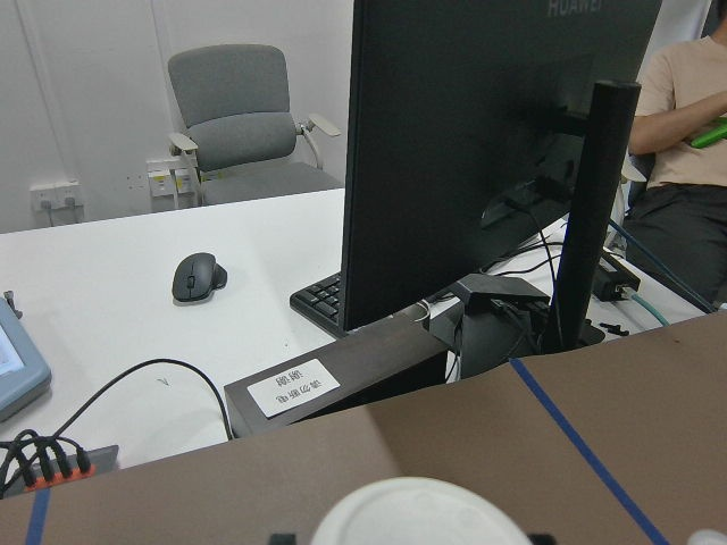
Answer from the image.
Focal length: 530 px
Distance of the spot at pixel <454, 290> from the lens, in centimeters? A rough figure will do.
68 cm.

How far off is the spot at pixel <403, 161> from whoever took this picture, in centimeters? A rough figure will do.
42 cm.

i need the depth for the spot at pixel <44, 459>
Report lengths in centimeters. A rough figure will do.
46 cm.

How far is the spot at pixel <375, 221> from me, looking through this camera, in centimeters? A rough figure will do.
44 cm.

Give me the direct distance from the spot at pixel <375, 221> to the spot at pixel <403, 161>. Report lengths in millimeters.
54 mm.

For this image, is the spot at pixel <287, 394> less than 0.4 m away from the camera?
No.

